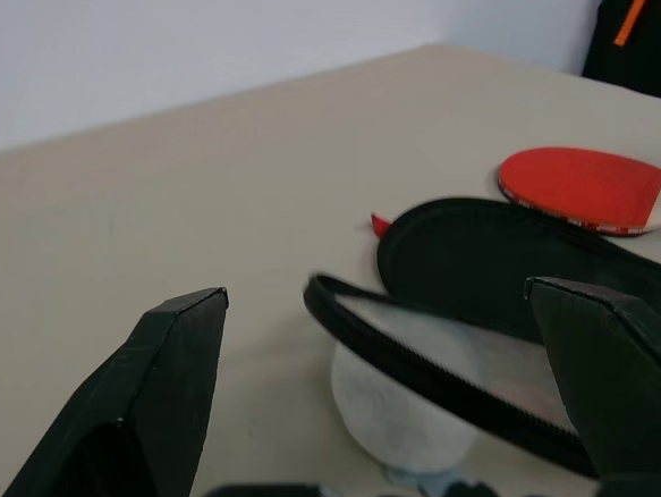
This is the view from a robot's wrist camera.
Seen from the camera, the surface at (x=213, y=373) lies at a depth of 9.2 cm.
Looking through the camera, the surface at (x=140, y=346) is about 6.9 cm away.
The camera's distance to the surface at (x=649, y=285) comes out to 30.8 cm.
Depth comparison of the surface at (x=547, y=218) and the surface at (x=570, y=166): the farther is the surface at (x=570, y=166).
